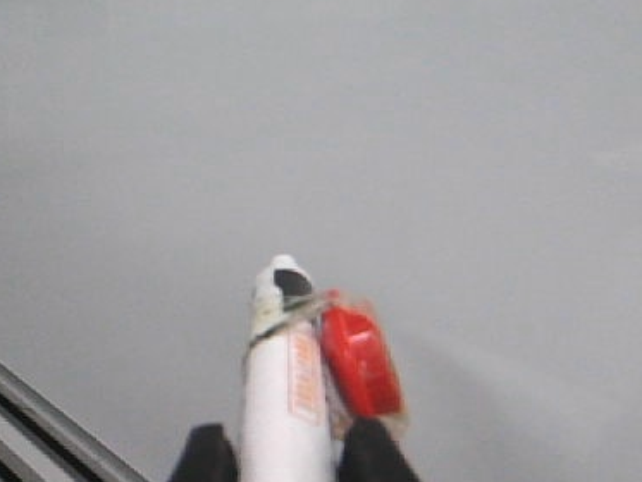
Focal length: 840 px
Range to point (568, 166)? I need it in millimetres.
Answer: That's 240mm.
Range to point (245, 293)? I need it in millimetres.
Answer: That's 348mm.
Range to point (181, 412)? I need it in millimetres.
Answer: That's 399mm.
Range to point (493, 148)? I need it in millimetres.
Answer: That's 255mm.
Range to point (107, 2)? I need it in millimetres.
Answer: That's 372mm.
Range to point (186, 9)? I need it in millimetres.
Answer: That's 337mm.
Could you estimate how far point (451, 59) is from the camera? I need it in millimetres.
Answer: The camera is 258mm from point (451, 59).
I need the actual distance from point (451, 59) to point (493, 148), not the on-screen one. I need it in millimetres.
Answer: Somewhere around 30mm.
